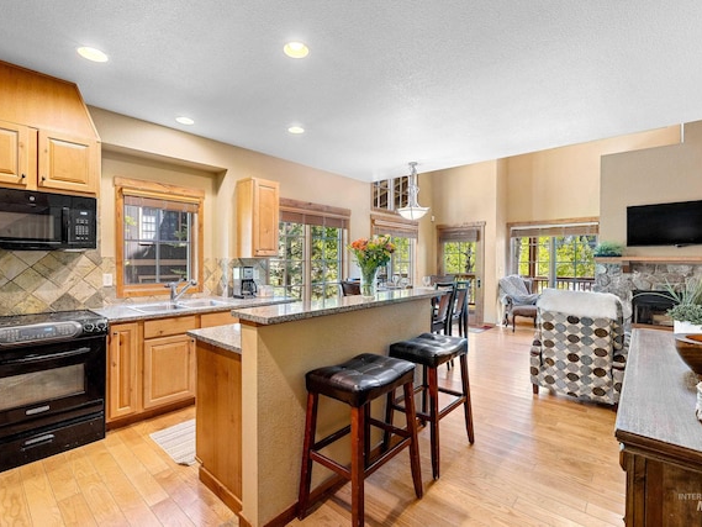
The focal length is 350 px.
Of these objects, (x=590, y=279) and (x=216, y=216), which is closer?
(x=216, y=216)

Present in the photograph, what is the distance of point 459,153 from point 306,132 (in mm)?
1892

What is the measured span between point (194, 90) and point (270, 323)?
2.17m

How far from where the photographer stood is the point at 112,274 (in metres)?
3.35

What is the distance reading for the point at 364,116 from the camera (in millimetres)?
3244

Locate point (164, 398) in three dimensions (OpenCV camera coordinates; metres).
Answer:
(-1.63, 1.18, 3.05)

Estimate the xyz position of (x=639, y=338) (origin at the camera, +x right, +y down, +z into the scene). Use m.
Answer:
(1.72, 0.45, 2.07)

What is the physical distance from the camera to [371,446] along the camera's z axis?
2.42 meters

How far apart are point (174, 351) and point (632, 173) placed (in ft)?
22.3

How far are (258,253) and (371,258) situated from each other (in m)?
1.94

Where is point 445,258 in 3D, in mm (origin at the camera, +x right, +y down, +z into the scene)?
(2267, -118, 8293)

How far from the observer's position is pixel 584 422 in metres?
2.97

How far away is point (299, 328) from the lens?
74.8 inches

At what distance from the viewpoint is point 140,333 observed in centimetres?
289

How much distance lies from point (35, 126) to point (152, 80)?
912mm

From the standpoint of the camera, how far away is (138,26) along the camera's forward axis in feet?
6.57

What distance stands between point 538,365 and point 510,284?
3.79 m

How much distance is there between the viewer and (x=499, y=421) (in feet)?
9.81

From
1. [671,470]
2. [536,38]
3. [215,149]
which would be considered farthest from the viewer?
[215,149]

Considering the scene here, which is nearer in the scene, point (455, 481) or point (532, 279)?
point (455, 481)

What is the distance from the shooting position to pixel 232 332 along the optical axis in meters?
2.18

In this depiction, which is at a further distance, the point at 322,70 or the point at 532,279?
the point at 532,279

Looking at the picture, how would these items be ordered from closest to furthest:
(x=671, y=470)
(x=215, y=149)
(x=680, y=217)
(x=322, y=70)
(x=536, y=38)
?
(x=671, y=470) → (x=536, y=38) → (x=322, y=70) → (x=215, y=149) → (x=680, y=217)
